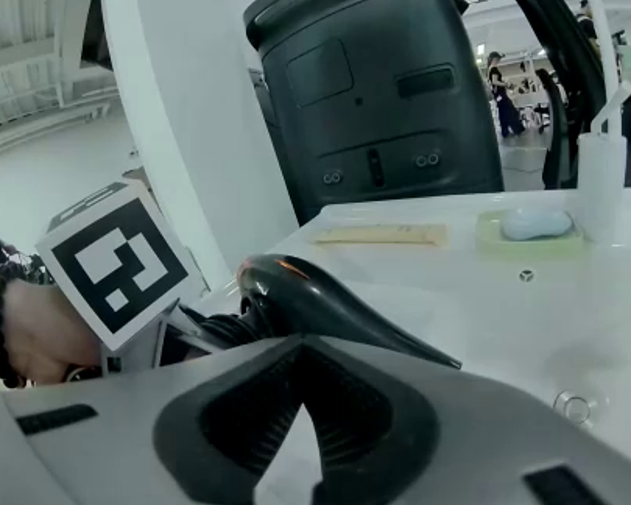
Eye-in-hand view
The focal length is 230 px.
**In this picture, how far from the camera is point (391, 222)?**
In camera coordinates, point (391, 222) has a depth of 0.358 meters.

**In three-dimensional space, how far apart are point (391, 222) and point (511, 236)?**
Between point (391, 222) and point (511, 236), the distance is 0.170 meters.

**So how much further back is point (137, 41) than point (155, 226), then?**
Taking point (155, 226) as the reference, point (137, 41) is farther away by 0.170 meters.

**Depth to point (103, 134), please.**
Along the camera's viewing axis, point (103, 134) is 2.513 meters out.

